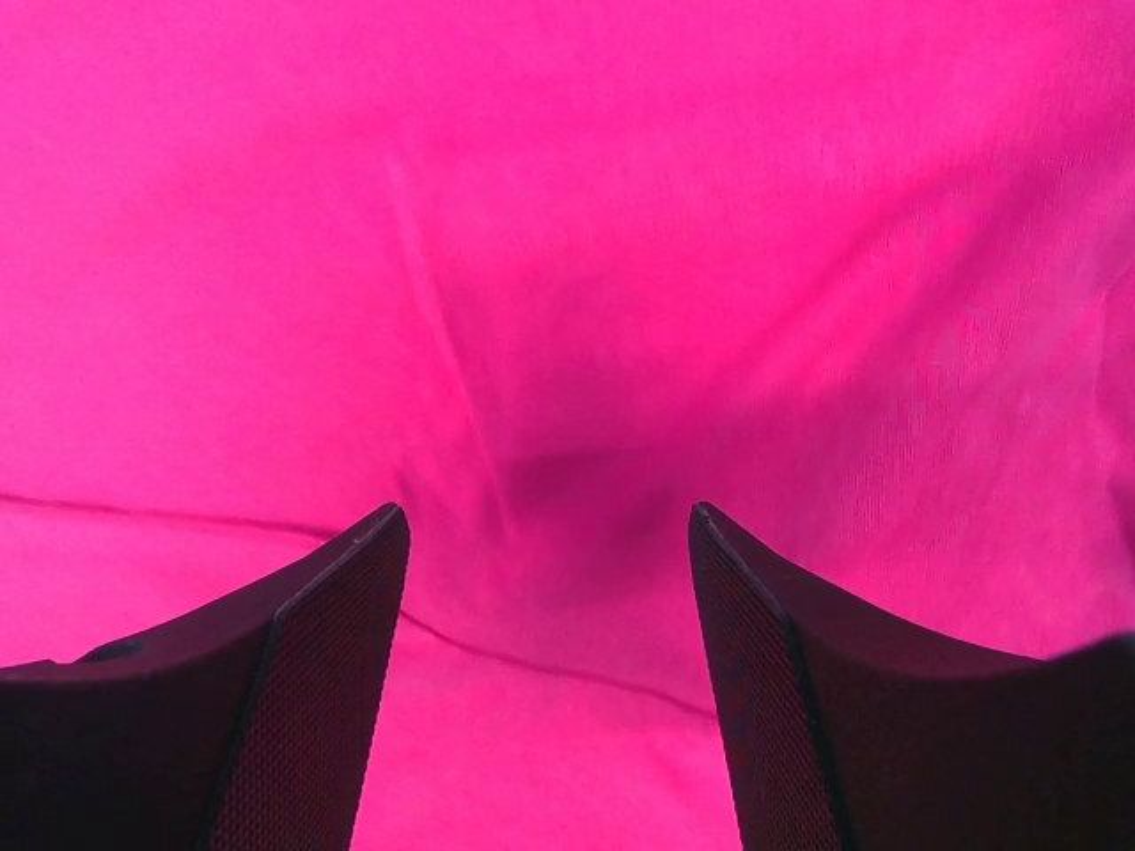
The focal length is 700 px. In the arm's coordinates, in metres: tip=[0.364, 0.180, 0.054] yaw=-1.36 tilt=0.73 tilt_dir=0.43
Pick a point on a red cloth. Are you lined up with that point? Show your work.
Red cloth: pixel (545, 275)
Spot straight below the gripper: (572, 484)
Offset right in the picture ≈ -0.005 m
Offset up in the picture ≈ 0.053 m
Picture right, in the arm's axes = (cos(yaw), sin(yaw)) = (cos(-1.36), sin(-1.36)) = (0.209, -0.978)
Picture up, in the arm's axes = (-sin(yaw), cos(yaw)) = (0.978, 0.209)
Move = offset right · picture right + offset up · picture up = -0.005 · (0.209, -0.978) + 0.053 · (0.978, 0.209) = (0.051, 0.016) m
New position = tip + move = (0.364, 0.180) + (0.051, 0.016) = (0.415, 0.196) m
Distance to move = √(0.051² + 0.016²) = 0.053 m
Lined up (within 0.02 m)? 0.053 ≥ 0.02, so no
